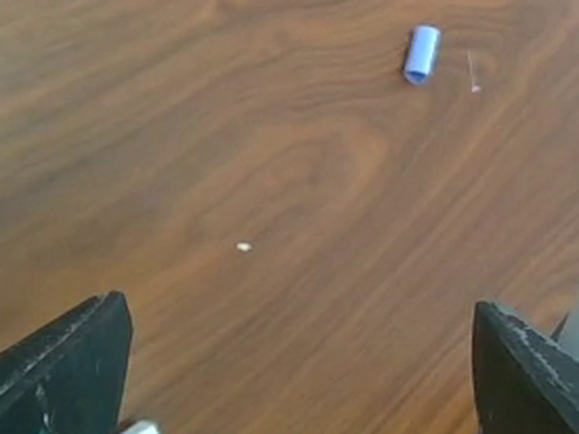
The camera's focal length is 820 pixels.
Input: What is the distance between the camera and the spot at pixel (441, 202)?
Output: 43.5 centimetres
Input: whats closer to the camera the spot at pixel (131, 397) or the spot at pixel (284, 191)
Output: the spot at pixel (131, 397)
Input: How far is the spot at pixel (227, 315) from where the picture was taken?
Output: 32.1 centimetres
Input: The spot at pixel (13, 175) or the spot at pixel (408, 101): which one is nearer the camera?
Output: the spot at pixel (13, 175)
Input: Less than 20 centimetres from the camera: is that where the spot at pixel (19, 53) is? Return a boolean.
Output: false
Input: Measure the spot at pixel (441, 202) to the spot at pixel (131, 397), straight line.
Output: 21.3 centimetres
Input: Distance from the spot at pixel (13, 175) to the spot at pixel (284, 191)?
Output: 12.1 centimetres
